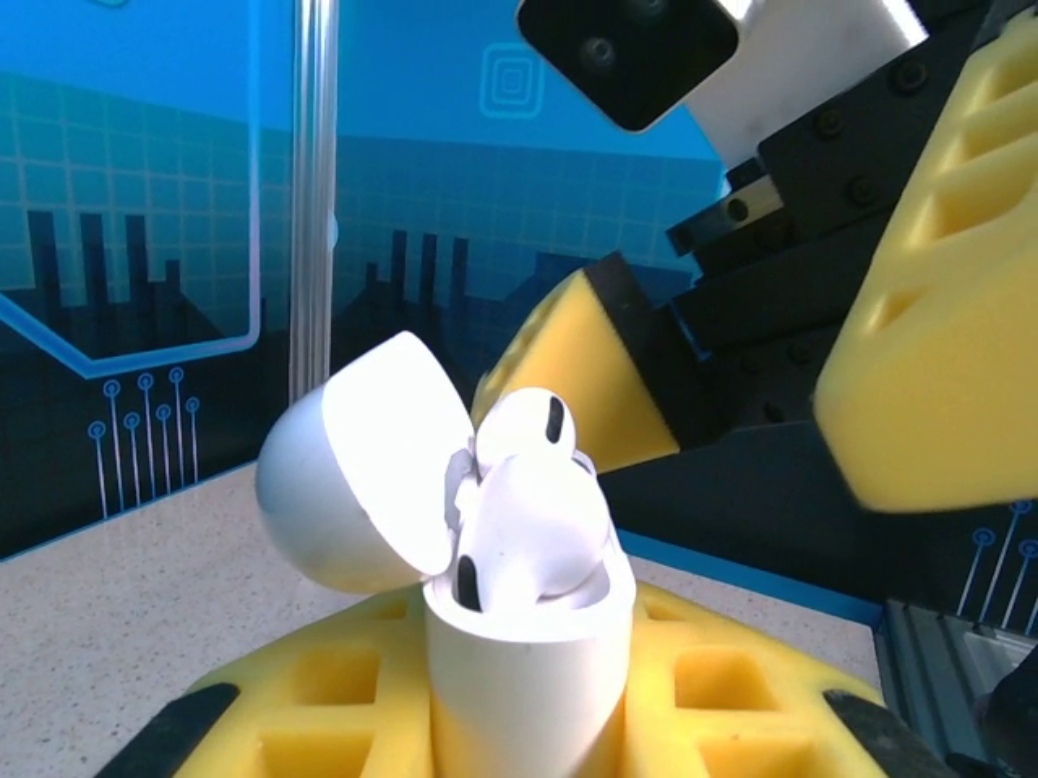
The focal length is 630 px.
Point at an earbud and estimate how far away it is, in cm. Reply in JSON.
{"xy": [536, 530], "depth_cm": 6.0}
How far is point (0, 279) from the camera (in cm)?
52.5
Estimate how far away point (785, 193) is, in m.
0.138
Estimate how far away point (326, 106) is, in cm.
76.7
